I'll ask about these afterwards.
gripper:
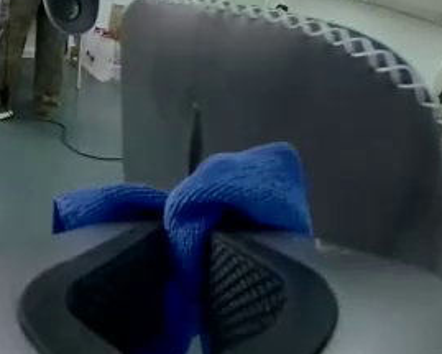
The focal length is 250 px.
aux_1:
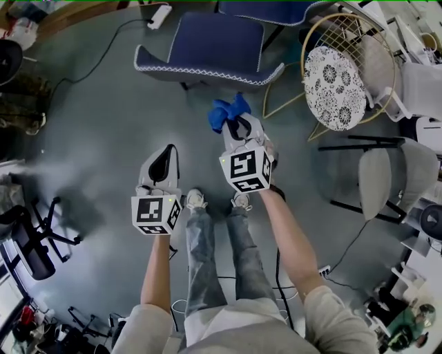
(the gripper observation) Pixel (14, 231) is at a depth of 28.8 inches.
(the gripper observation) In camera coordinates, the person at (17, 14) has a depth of 32.3 inches.
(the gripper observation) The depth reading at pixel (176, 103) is 8.2 inches.
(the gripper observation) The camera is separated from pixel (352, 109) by 4.5 inches.
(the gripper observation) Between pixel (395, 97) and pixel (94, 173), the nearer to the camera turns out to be pixel (395, 97).
